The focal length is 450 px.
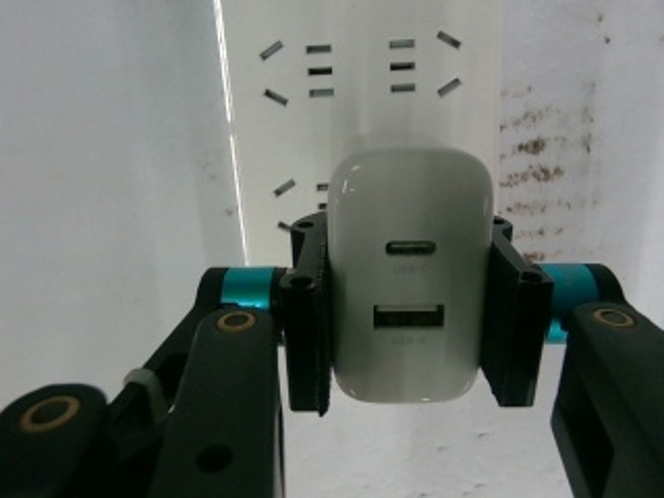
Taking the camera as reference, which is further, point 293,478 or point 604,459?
point 293,478

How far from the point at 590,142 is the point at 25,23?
21.2 cm

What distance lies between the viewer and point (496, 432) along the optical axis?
0.666ft

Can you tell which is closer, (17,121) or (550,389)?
(17,121)

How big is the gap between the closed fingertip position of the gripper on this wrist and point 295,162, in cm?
5.4

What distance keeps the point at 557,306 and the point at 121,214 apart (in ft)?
0.534

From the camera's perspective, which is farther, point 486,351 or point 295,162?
point 295,162

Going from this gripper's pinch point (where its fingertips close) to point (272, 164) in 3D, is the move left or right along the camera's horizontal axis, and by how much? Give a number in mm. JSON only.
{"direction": "left", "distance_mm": 33}

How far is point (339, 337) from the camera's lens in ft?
0.307

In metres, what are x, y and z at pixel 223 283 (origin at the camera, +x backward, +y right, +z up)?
(-0.089, -0.021, -0.007)

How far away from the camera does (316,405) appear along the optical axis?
0.286 ft

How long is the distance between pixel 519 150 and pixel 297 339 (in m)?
0.129

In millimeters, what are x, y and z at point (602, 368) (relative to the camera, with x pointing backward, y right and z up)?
(-61, 38, -17)

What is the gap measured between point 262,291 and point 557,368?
158 mm

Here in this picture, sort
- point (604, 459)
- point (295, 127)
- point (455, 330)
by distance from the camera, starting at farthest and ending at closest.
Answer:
point (295, 127) → point (455, 330) → point (604, 459)

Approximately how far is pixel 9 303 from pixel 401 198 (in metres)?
0.189

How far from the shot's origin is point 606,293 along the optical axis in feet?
0.277

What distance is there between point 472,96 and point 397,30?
30 mm

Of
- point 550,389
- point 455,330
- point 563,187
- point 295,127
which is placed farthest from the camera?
point 550,389

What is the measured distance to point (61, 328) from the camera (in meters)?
0.198

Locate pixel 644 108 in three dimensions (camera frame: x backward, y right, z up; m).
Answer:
(-0.163, 0.117, 0.053)

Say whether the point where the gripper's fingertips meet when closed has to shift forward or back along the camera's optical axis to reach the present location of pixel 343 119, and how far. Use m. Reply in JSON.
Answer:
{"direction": "forward", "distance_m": 0.030}

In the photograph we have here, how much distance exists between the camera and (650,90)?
16.1 cm

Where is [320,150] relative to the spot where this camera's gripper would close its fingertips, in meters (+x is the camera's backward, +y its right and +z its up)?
(-0.033, -0.017, 0.038)

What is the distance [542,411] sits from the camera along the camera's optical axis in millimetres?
199

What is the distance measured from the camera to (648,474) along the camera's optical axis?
0.048m

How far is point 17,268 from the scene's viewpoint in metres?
0.192
